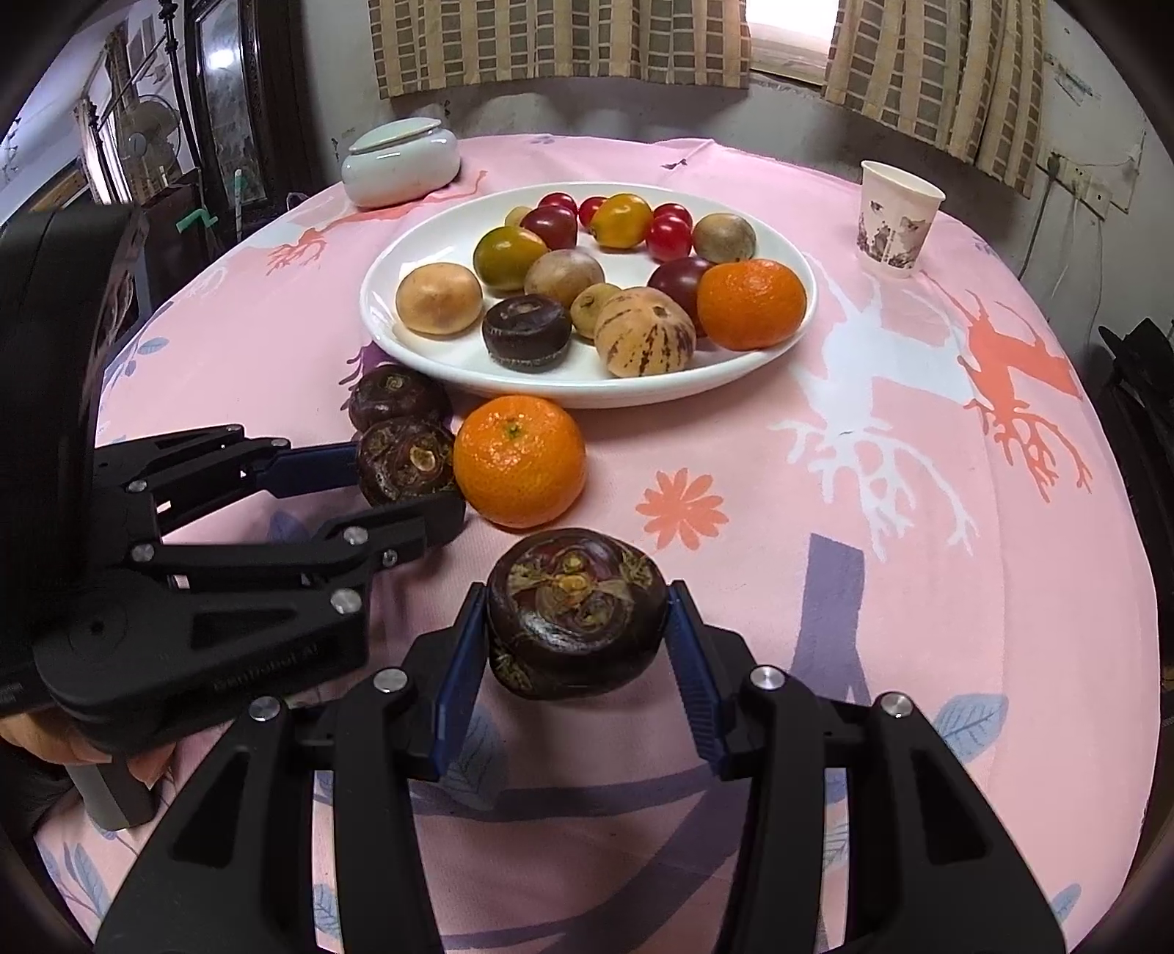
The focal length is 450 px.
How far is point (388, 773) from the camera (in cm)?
5.2
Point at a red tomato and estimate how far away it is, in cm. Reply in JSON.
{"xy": [670, 236], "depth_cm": 24.8}
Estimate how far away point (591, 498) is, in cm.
16.8
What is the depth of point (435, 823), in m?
0.100
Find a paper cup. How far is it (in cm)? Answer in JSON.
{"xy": [899, 203], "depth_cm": 22.1}
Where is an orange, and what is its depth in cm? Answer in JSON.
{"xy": [519, 455], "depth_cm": 14.1}
